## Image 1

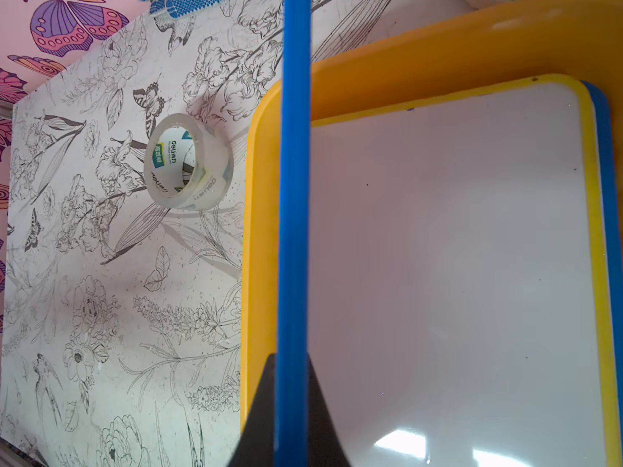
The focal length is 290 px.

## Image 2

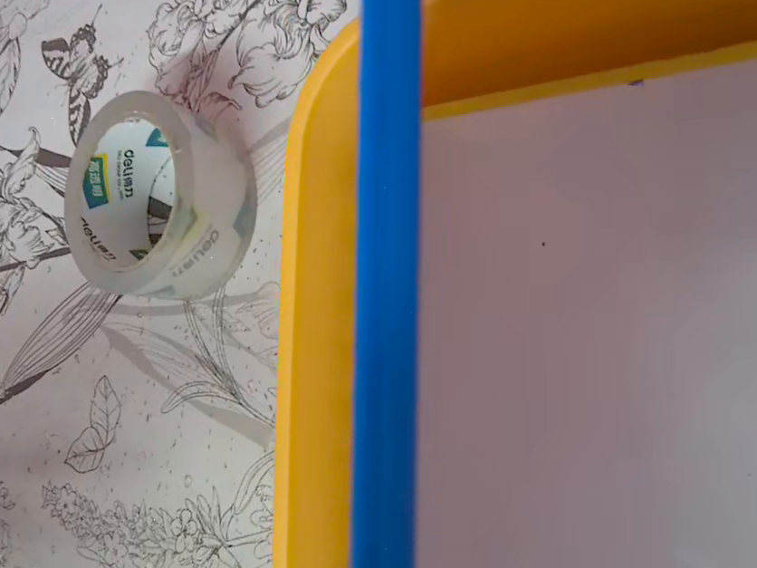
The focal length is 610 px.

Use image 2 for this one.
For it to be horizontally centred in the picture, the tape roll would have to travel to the right.
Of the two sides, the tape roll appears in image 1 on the left.
